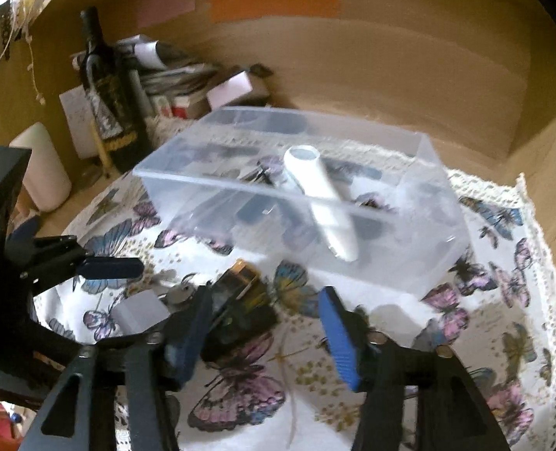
Prompt: depth of the dark wine bottle at pixel (112, 94)
I need it in meters. Roughly is fine. Use a full sentence.
Response: The dark wine bottle at pixel (112, 94) has a depth from the camera of 0.23 meters.

Prompt: depth of the white cube at pixel (139, 310)
I need it in meters. Roughly is fine. Use a full sentence.
Response: The white cube at pixel (139, 310) has a depth from the camera of 0.13 meters.

Prompt: depth of point (203, 255)
I need it in meters. Roughly is fine. Use a full sentence.
Response: Point (203, 255) has a depth from the camera of 0.20 meters.

Prompt: depth of point (179, 237)
I need it in meters. Roughly is fine. Use a full sentence.
Response: Point (179, 237) has a depth from the camera of 0.21 meters.

